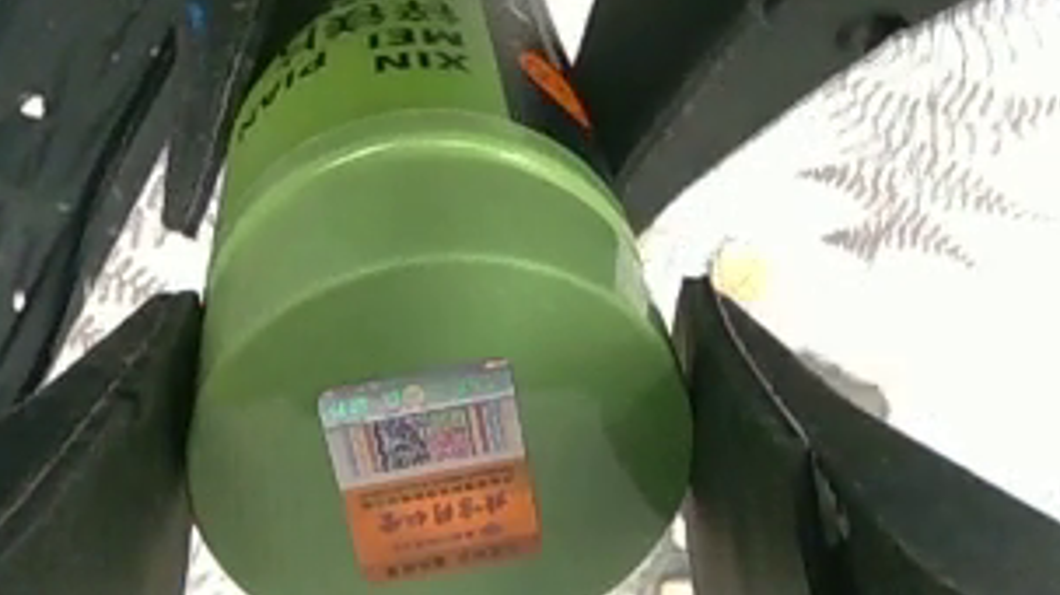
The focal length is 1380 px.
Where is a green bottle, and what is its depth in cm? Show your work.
Pixel: (439, 449)
Edge pixels: (214, 251), (649, 300)
Apparent span = √((649 - 214)² + (300 - 251)²) = 438 px
Actual span ≈ 4.4 cm
Depth = focal length · actual span / apparent span = 1380 · 4.4 / 438 = 13.9 cm
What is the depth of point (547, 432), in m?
0.131
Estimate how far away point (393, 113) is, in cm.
14.6
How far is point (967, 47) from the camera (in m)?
0.386
